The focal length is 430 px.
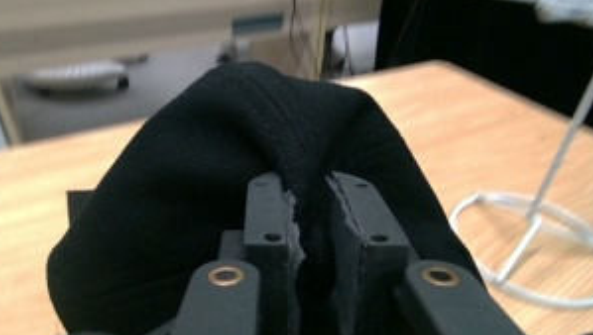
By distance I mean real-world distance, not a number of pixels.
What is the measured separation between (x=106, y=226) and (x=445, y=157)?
454 mm

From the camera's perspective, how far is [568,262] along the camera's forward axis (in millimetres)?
383

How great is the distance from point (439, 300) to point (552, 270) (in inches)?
14.54

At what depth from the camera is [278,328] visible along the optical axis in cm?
8.1

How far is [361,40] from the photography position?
2.033m

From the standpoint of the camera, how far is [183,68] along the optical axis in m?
2.140

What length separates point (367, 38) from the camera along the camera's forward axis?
2.013 m

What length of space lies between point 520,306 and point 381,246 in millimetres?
318

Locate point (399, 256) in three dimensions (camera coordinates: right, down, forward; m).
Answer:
(0.018, 0.016, 0.079)

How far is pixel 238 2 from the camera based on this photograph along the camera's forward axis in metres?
1.530

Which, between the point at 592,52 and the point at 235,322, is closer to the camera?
the point at 235,322

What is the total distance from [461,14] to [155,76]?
4.434ft

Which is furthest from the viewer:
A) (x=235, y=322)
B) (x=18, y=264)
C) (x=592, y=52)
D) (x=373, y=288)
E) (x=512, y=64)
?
(x=512, y=64)

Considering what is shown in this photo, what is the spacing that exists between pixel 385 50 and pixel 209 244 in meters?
1.687

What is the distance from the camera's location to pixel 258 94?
0.420ft

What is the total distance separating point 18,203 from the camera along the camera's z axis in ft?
1.263

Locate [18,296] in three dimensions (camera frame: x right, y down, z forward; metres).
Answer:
(-0.208, 0.096, 0.302)

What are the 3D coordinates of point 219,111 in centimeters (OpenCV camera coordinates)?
(-2.2, -1.6, 12.2)

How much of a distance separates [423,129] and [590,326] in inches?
11.36

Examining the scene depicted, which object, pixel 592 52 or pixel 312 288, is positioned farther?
pixel 592 52

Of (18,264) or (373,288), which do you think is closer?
(373,288)

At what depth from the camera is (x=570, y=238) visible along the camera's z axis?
1.339 feet

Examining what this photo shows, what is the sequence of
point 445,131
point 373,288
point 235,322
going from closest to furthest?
point 235,322 → point 373,288 → point 445,131
